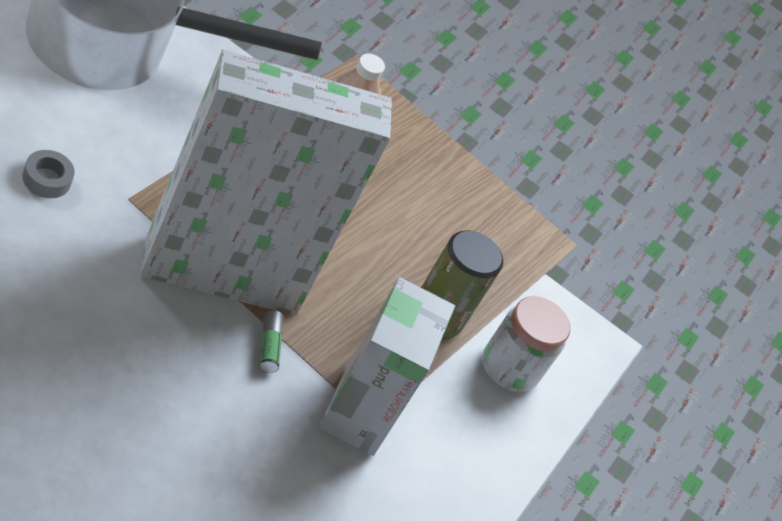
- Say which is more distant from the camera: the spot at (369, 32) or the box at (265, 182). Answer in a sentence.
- Looking at the spot at (369, 32) and the box at (265, 182), the one further back is the spot at (369, 32).
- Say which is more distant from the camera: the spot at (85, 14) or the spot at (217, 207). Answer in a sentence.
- Looking at the spot at (85, 14) and the spot at (217, 207), the one further back is the spot at (85, 14).
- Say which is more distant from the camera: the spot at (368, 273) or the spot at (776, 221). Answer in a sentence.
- Looking at the spot at (368, 273) and the spot at (776, 221), the one further back is the spot at (776, 221).
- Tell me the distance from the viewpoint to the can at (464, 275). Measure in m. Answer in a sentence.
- The z-distance from the camera to the can at (464, 275) is 1.94 m.
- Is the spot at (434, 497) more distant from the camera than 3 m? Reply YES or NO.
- NO.
